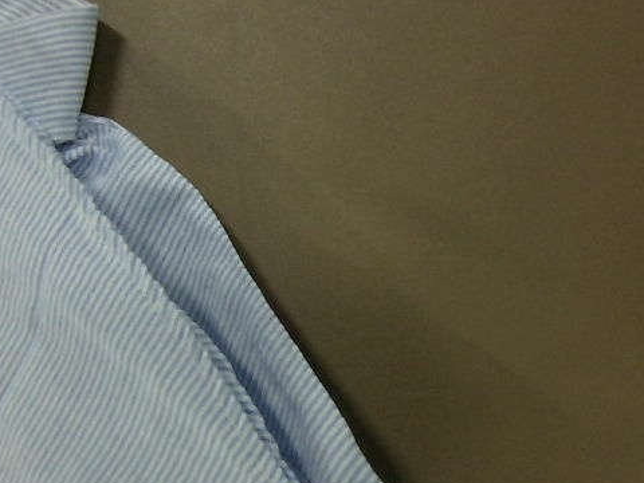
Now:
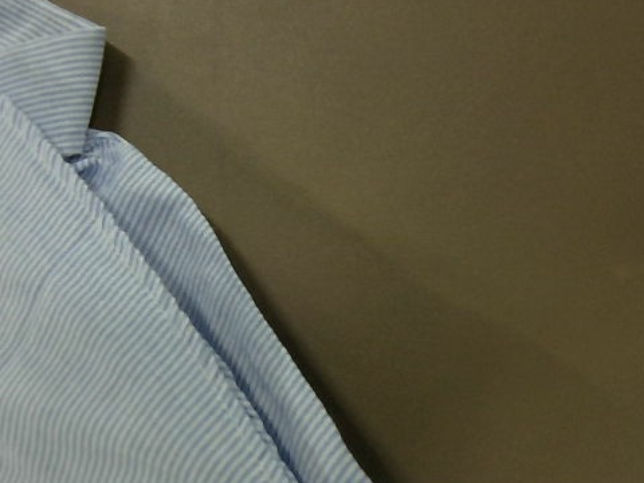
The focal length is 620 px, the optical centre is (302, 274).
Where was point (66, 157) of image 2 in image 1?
[57, 144]
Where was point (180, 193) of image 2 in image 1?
[185, 185]
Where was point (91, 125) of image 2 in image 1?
[84, 110]
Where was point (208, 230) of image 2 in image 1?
[216, 223]
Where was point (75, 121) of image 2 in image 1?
[66, 105]
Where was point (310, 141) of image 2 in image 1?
[334, 128]
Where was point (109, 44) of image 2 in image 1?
[102, 24]
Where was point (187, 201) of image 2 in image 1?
[193, 193]
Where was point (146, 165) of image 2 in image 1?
[148, 154]
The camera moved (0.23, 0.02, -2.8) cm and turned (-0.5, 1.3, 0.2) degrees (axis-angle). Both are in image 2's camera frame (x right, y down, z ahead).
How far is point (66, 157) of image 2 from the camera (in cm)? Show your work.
Match in image 1: (57, 144)
Lens distortion: small
Without the rotation = (57, 144) rotated by (0.5, -1.3, -0.2) degrees = (40, 138)
Parallax in x = 40 - 66 = -26 px
Pixels from centre = 40 - 302 = -262 px
Depth = (focal length × move right - pixels from centre × move ahead) / parallax = (620 × 0.23 - (-262) × (-2.8)) / (-26) = (142.6 - 733.6) / (-26) = -591 / (-26) = 22.7 cm
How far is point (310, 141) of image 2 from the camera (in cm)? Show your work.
Match in image 1: (334, 128)
Lens distortion: small
Without the rotation = (334, 128) rotated by (0.5, -1.3, -0.2) degrees = (319, 122)
Parallax in y = 122 - 141 = -19 px
Pixels from centre = 122 - 274 = -152 px
Depth = (focal length × move down - pixels from centre × move ahead) / parallax = (620 × 0.02 - (-152) × (-2.8)) / (-19) = (12.4 - 425.6) / (-19) = -413.2 / (-19) = 21.7 cm
